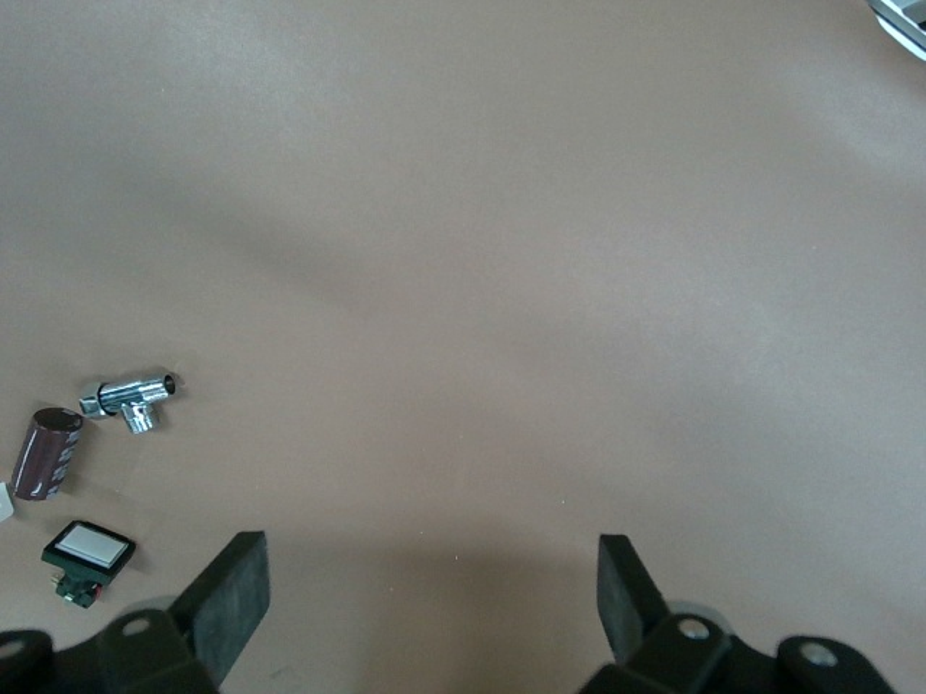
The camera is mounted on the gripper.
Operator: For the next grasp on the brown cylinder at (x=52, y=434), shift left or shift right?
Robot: left
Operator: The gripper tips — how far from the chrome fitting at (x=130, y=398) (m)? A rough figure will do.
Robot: 0.31 metres
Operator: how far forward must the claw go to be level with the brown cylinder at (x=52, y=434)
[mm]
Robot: 217 millimetres
